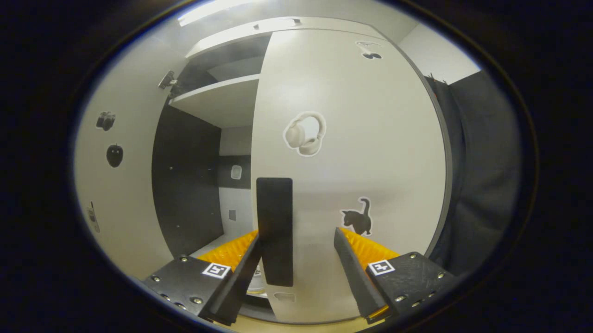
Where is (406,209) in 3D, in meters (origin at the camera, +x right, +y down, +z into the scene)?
(0.130, 0.053, 0.138)

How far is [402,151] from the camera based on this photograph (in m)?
0.139

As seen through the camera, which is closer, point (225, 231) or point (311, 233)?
point (311, 233)

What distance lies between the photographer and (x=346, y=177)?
14.3cm

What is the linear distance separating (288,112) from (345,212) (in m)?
0.133

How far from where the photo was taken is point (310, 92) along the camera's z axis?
14.7 centimetres

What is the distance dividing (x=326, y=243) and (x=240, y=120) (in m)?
0.377

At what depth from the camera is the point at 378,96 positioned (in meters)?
0.143

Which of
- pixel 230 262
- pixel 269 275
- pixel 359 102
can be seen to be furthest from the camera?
pixel 359 102

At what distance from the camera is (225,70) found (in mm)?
333

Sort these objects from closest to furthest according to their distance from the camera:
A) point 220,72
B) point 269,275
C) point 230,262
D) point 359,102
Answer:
point 230,262, point 269,275, point 359,102, point 220,72

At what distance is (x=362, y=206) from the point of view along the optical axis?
0.465ft

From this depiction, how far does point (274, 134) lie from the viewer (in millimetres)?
147

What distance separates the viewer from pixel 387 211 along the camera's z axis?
14.0 cm

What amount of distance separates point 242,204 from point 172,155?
0.827 feet

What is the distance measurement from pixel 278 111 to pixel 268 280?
0.211m

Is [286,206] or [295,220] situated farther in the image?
[295,220]

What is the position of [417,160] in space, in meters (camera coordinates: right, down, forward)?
(0.146, -0.014, 0.137)

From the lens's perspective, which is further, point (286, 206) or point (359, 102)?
point (359, 102)

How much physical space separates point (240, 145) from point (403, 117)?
1.302 feet

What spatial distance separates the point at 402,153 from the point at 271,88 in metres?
0.174

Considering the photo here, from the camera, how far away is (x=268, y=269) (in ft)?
0.388

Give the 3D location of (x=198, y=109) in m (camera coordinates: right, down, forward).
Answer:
(-0.232, -0.162, 0.266)
